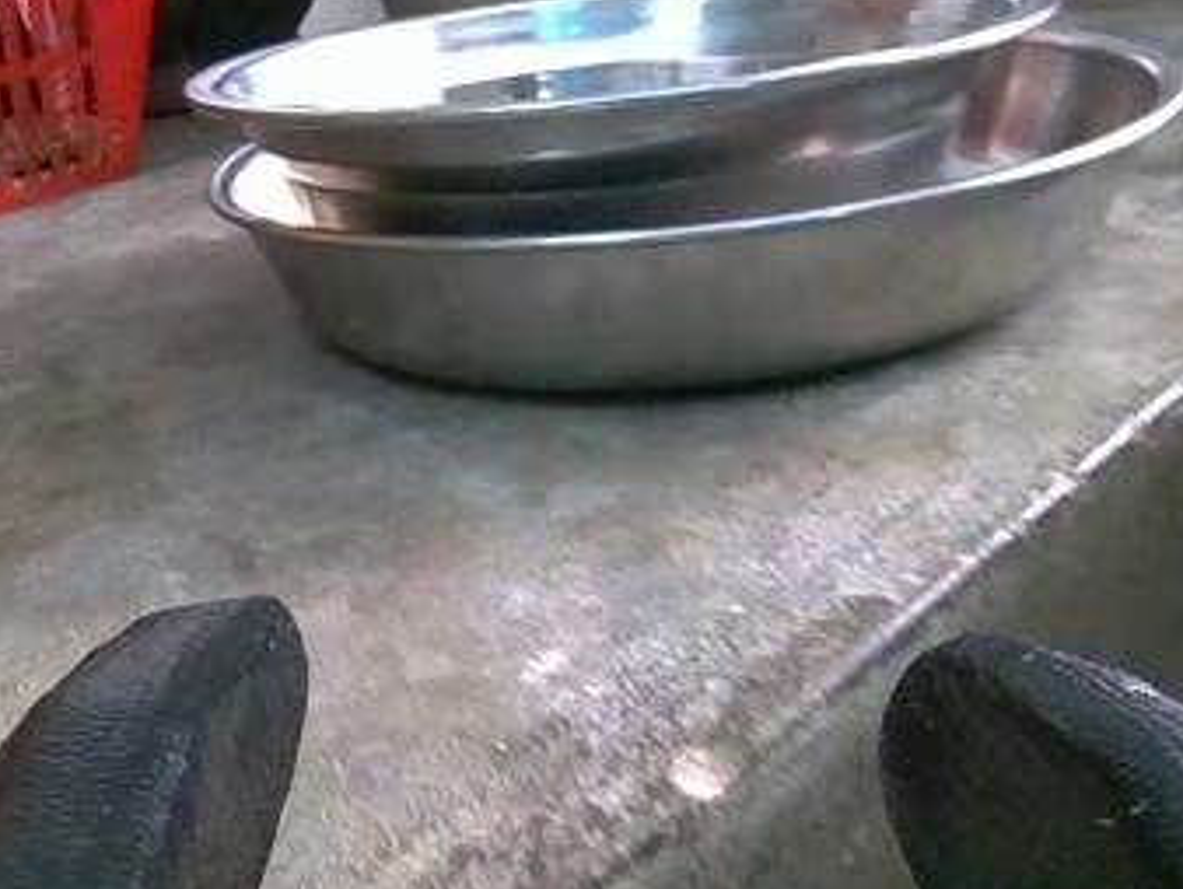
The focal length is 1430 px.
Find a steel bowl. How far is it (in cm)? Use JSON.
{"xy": [883, 267], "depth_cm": 21.7}
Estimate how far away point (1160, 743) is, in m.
0.075
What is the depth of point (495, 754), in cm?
15.4
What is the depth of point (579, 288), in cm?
21.5
